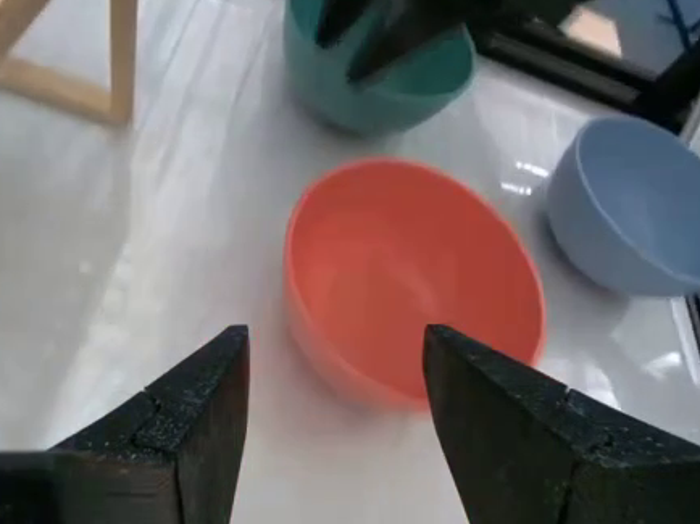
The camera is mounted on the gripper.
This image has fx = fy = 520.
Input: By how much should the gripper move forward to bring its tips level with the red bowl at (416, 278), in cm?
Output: 23.1
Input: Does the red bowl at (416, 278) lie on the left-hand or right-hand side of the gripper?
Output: right
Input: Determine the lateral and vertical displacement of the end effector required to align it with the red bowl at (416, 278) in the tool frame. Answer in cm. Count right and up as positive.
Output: (7.5, -7.8)
